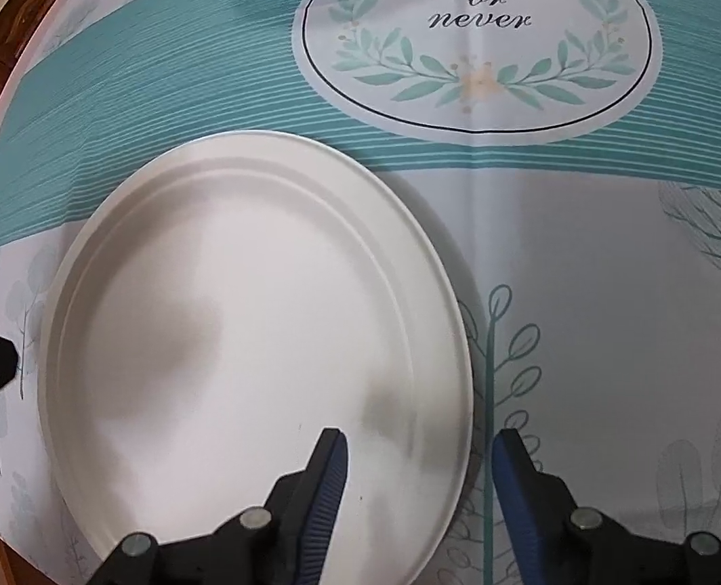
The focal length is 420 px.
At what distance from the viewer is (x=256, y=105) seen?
0.640ft

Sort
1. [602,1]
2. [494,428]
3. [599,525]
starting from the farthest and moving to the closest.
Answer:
[602,1] > [494,428] > [599,525]

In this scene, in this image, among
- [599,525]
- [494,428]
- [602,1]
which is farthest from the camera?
[602,1]

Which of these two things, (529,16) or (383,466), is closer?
(383,466)

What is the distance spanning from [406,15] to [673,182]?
15.7 centimetres

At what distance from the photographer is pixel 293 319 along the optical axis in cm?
16.5

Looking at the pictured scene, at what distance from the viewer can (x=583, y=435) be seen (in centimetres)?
13.0

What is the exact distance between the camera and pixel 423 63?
6.94 inches

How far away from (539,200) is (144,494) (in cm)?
23.0

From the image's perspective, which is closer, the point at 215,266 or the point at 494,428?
the point at 494,428

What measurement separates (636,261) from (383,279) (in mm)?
100

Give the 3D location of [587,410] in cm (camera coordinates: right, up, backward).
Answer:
(8.3, -4.3, -13.2)

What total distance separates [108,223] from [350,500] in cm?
17.7

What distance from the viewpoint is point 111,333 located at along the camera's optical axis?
19.1cm

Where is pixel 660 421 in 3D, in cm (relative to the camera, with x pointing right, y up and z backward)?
(11.4, -4.8, -12.3)

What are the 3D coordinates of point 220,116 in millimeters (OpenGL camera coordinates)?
(-77, 95, -200)

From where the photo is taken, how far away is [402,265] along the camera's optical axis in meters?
0.14

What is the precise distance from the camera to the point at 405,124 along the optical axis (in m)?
0.17

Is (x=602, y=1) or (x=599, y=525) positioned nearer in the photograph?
(x=599, y=525)

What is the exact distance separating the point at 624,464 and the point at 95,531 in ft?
0.84

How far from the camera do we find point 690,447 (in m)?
0.12

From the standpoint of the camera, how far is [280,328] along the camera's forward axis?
0.17 m

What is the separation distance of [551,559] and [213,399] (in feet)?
0.49
